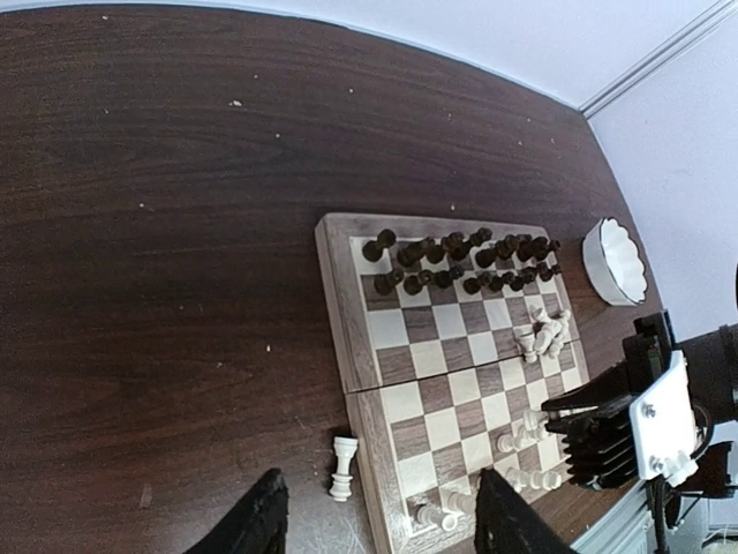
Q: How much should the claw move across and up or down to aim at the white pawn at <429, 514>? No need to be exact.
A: right 3 centimetres; down 17 centimetres
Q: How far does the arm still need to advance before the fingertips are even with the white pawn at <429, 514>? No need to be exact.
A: 10 centimetres
